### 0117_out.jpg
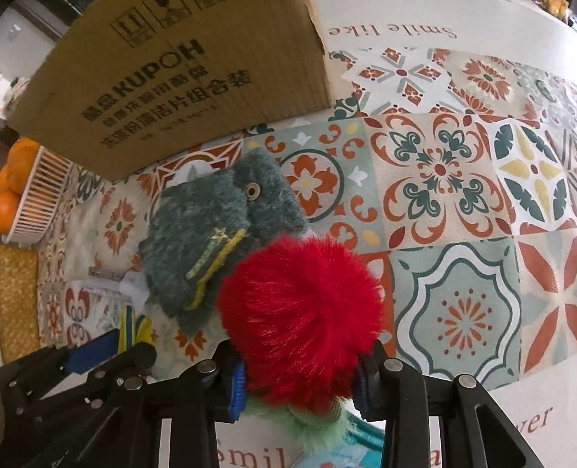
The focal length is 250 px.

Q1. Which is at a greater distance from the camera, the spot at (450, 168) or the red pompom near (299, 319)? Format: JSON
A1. {"answer": "spot at (450, 168)"}

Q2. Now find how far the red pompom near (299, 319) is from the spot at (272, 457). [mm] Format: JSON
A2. {"answer_mm": 140}

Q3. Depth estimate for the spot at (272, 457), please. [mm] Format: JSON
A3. {"answer_mm": 127}

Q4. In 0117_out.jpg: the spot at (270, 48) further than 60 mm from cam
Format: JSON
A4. {"answer": true}

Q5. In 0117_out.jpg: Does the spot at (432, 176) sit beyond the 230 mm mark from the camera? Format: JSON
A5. {"answer": false}

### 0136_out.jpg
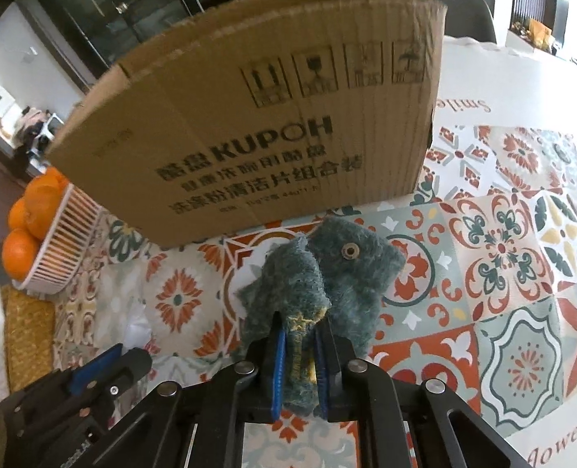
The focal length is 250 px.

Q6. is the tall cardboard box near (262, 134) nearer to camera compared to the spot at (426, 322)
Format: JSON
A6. {"answer": true}

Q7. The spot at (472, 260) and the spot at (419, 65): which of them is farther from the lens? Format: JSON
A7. {"answer": "spot at (472, 260)"}

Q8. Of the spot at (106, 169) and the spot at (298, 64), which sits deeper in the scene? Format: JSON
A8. {"answer": "spot at (106, 169)"}

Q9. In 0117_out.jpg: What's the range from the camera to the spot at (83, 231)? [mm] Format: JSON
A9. {"answer_mm": 235}

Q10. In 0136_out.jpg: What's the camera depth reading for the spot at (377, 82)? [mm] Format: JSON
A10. {"answer_mm": 98}

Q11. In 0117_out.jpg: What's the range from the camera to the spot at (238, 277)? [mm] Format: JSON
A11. {"answer_mm": 92}

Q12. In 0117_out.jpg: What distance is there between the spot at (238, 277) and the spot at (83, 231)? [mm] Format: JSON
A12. {"answer_mm": 273}

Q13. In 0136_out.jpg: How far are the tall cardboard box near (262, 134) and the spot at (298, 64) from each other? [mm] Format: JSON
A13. {"answer_mm": 43}

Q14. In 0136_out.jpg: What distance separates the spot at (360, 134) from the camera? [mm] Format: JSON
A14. {"answer_mm": 128}

